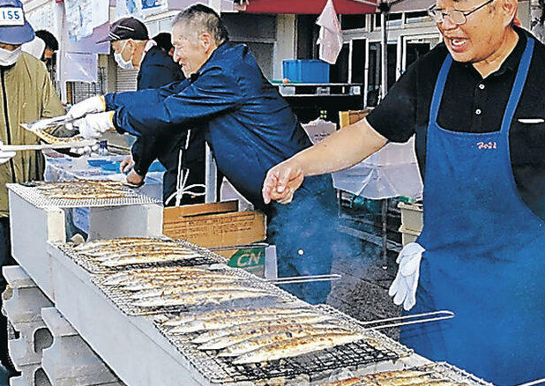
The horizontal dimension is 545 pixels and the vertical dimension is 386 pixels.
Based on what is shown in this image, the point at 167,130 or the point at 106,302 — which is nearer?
the point at 106,302

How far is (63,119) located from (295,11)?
601cm

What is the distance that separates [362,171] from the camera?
6895mm

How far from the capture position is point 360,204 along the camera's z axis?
33.8ft

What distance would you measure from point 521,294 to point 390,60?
1026cm

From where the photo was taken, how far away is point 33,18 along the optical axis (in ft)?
59.6

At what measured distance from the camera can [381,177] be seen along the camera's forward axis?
682 cm

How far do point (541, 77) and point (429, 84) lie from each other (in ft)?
1.44

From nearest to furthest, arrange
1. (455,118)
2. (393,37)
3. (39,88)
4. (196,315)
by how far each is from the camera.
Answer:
1. (196,315)
2. (455,118)
3. (39,88)
4. (393,37)

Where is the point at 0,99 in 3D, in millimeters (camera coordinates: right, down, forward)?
(-1661, -572, 4416)

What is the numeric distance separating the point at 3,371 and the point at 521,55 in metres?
3.80

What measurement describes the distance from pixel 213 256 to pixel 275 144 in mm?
1124

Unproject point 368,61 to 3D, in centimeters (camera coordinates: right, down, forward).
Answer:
(170, -233, 1278)

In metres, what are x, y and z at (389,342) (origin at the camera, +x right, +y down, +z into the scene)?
(0.35, 0.44, 2.11)

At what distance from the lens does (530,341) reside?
2.64m

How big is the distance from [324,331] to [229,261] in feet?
6.26

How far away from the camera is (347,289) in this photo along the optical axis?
7.04 metres

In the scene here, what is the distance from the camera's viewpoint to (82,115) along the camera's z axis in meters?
3.95

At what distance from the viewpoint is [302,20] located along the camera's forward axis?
14225 mm

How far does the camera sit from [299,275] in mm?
4285

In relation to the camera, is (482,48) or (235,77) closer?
(482,48)

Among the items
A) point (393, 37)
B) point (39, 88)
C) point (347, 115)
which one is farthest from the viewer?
point (393, 37)

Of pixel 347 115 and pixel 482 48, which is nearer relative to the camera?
pixel 482 48
